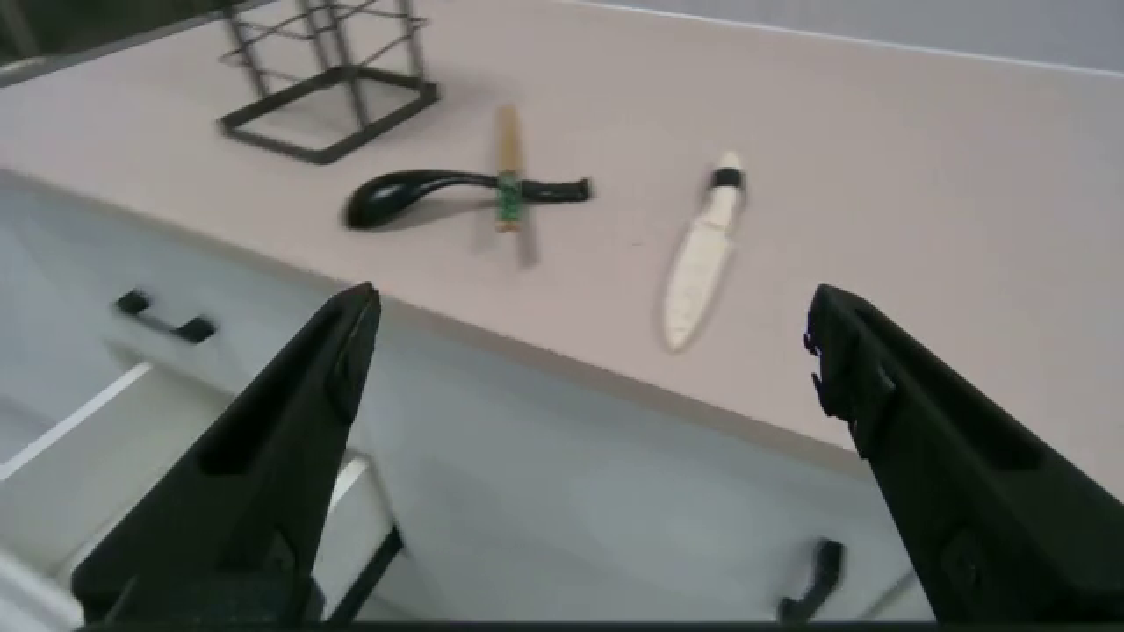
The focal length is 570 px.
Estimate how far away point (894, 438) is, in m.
0.092
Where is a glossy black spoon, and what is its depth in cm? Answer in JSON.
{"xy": [396, 199], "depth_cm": 36.3}
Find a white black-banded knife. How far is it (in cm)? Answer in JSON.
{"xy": [703, 272], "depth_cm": 32.8}
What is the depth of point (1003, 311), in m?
0.317
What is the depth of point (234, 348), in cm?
48.8
